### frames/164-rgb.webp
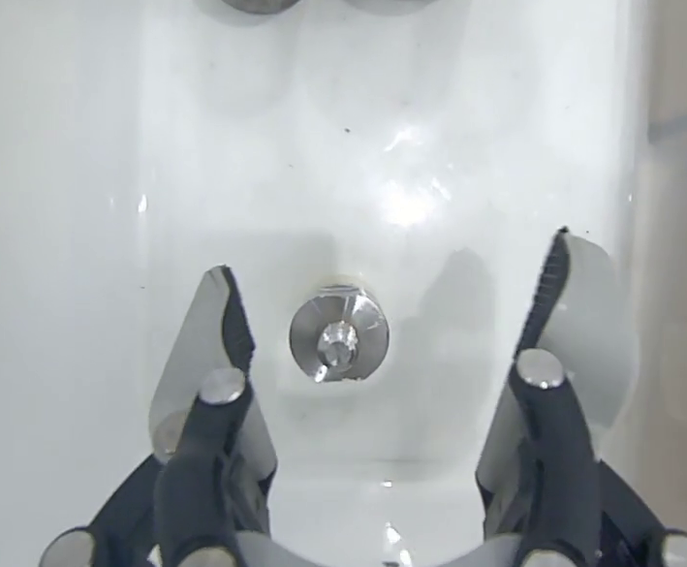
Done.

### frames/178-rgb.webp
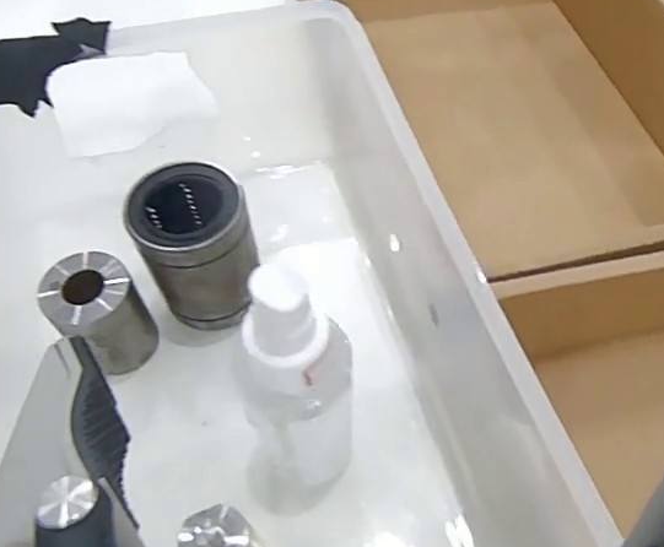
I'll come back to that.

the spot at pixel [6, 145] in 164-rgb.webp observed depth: 16 centimeters
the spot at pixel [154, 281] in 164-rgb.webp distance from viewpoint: 16 centimeters
